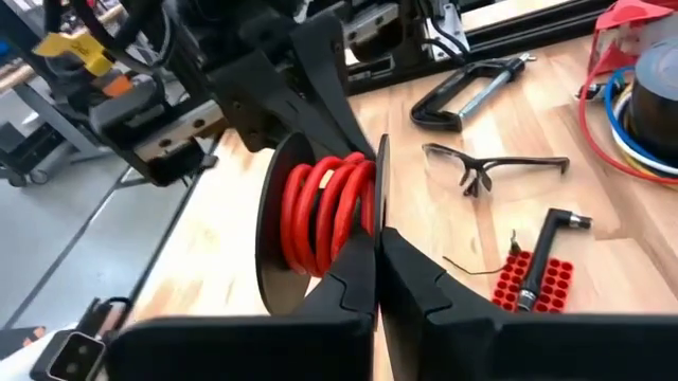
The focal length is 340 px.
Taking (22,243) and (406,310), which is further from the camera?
(22,243)

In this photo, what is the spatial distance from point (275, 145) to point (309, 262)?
0.10 m

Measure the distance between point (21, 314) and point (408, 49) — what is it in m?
2.32

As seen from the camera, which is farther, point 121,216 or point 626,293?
point 121,216

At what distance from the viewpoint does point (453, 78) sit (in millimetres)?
482

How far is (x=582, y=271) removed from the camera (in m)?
0.27

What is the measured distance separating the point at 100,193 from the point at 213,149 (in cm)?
228.9

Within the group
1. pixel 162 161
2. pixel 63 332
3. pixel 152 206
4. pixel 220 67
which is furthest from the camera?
pixel 152 206

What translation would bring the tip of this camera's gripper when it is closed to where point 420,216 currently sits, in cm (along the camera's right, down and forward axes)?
(7.6, 1.2, 24.9)

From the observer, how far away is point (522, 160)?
13.41 inches

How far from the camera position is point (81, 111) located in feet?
2.08

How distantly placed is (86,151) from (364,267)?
343.9 centimetres

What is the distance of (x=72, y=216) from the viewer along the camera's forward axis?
7.550ft

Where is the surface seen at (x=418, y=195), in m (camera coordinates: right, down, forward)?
(0.090, 0.009, 0.377)

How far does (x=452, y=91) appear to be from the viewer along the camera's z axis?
1.539ft

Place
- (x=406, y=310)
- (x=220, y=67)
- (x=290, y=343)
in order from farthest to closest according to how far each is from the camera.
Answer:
(x=220, y=67) > (x=406, y=310) > (x=290, y=343)

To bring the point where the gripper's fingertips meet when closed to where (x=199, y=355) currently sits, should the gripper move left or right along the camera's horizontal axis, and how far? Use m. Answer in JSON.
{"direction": "left", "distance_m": 0.025}

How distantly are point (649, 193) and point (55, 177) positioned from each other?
3705 mm

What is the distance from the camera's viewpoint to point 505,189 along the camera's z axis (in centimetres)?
34.2

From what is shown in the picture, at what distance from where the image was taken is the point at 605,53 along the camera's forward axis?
388 mm

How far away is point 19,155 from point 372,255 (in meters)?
3.75

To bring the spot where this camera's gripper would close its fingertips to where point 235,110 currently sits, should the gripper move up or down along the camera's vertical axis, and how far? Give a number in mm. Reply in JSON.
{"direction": "up", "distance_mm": 57}

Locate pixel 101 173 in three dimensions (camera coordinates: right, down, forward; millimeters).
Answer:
(-1815, -108, 2614)

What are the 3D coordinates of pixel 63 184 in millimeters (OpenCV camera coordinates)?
(-2186, -19, 2707)

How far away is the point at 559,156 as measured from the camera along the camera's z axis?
34.6cm

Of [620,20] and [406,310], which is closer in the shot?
[406,310]

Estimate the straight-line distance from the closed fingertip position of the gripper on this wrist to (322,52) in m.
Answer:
0.11
